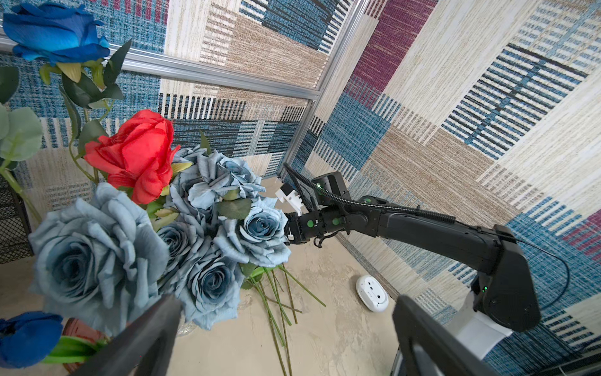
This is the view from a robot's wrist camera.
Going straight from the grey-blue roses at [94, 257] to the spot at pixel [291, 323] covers 0.513 meters.
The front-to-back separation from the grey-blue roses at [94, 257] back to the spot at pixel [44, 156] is 0.243 meters.
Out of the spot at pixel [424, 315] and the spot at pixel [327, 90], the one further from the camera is the spot at pixel [327, 90].
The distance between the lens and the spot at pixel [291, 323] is 0.551 meters.
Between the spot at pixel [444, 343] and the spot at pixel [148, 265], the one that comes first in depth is the spot at pixel [444, 343].
